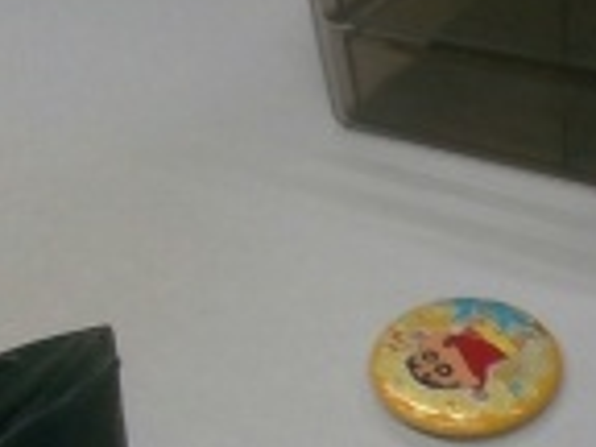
The camera depth at point x=552, y=10 is 228 millimetres.
Between point x=200, y=155 and point x=569, y=51, the greater distance from the camera belongs to point x=200, y=155.
distance from point x=407, y=35 to point x=465, y=126 is roughly 31 millimetres
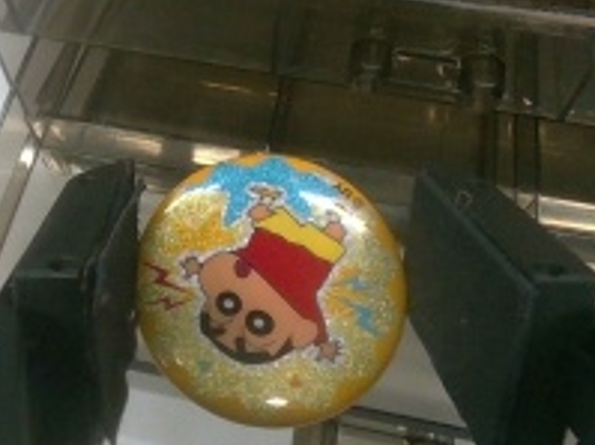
The camera depth at point x=204, y=338 is 84 millimetres.
Between point x=19, y=31 and point x=103, y=371, the greater distance from the camera belongs to point x=19, y=31.
distance from point x=153, y=428 to point x=479, y=350 is roughly 136 millimetres
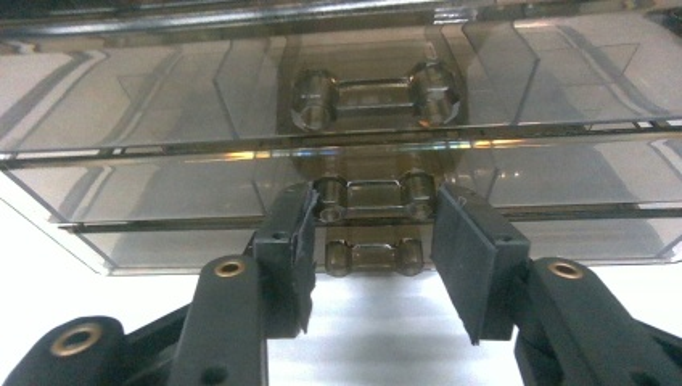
The camera depth at point x=303, y=116 is 73 millimetres.
Between point x=356, y=269 and point x=287, y=185, the greater distance from the camera belongs to point x=356, y=269.
distance from point x=464, y=26 to point x=600, y=193 is roughly 75 millimetres
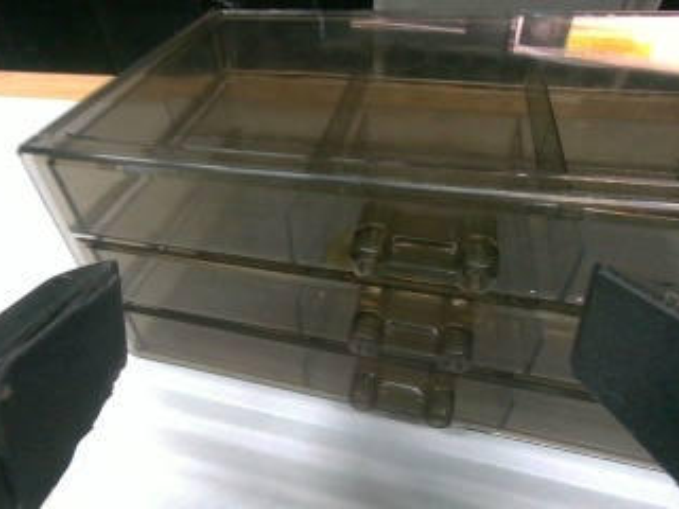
The camera depth at point x=395, y=317 is 139 millimetres.
Between point x=181, y=297 and point x=308, y=259, the greater distance from the camera belongs to point x=181, y=297.
distance from point x=102, y=37 to point x=181, y=297 is roughly 1555 millimetres
